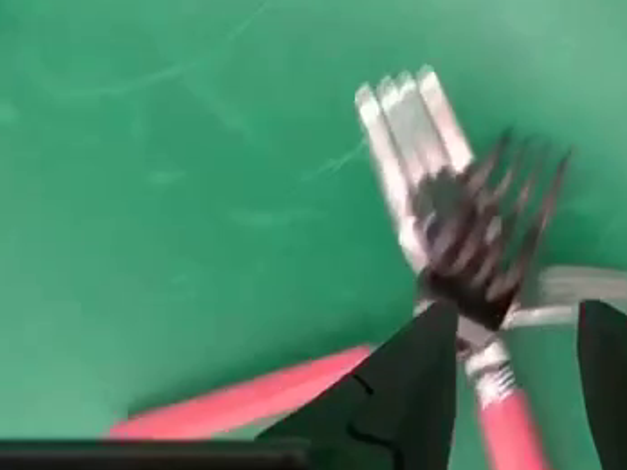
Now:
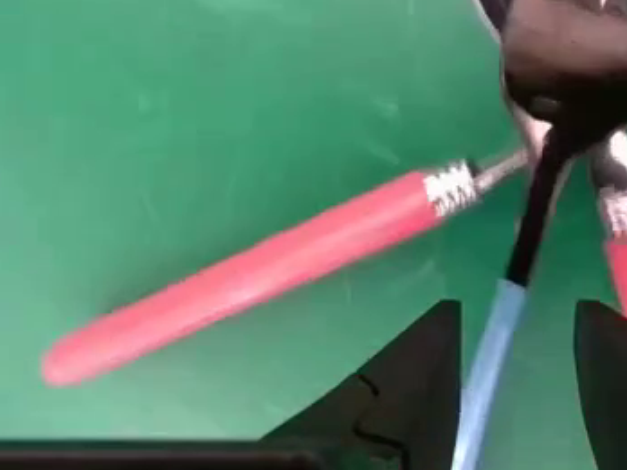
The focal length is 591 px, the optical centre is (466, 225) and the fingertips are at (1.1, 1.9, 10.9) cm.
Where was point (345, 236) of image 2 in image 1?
[320, 381]
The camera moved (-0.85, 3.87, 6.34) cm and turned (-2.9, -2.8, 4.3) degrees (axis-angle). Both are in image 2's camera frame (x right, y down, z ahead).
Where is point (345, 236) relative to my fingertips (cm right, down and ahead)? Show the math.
Same point in image 1: (320, 381)
Lens distortion: small
With the camera's turn undone = (320, 381) rotated by (2.9, 2.8, -4.3) degrees = (363, 357)
Shift in y = 357 - 236 = 121 px
Pixels from centre = 357 - 225 = 132 px
Depth = (focal length * move down - pixels from centre * move ahead) / shift = (591 * 3.87 - 132 * 6.34) / 121 = (2287.17 - 836.88) / 121 = 1450.29 / 121 = 12.0 cm
Right of the camera = (x - centre x) * depth / focal length = (345 - 466) * 12.0 / 591 = -2.5 cm
Down from the camera = (y - centre y) * depth / focal length = (236 - 225) * 12.0 / 591 = 0.2 cm
From the fingertips = (right, down, depth) - fingertips = (-2.5, 0.2, 12.0) - (1.1, 1.9, 10.9) = (-3.6, -1.7, 1.1) cm
Between the fingers? no
